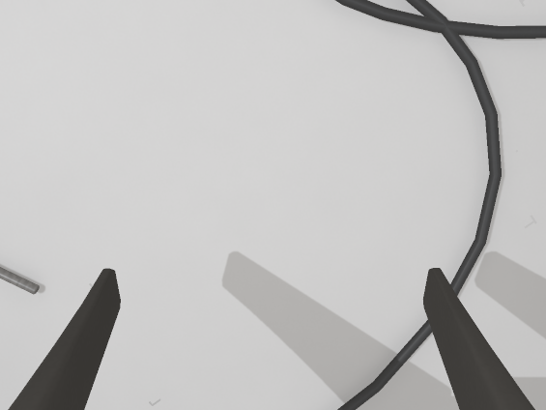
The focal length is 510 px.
### What is the depth value of the surface at (x=540, y=329)?
Somewhere near 18.8 cm.

### The surface at (x=14, y=43) — depth?
I'd say 17.0 cm.

### depth from camera for the surface at (x=0, y=300)
Roughly 18.7 cm.

### Next, the distance between the surface at (x=222, y=8) and the surface at (x=14, y=43).
The distance is about 6.9 cm.

### What's the depth of the surface at (x=124, y=128) in this frame?
17.5 cm or so.

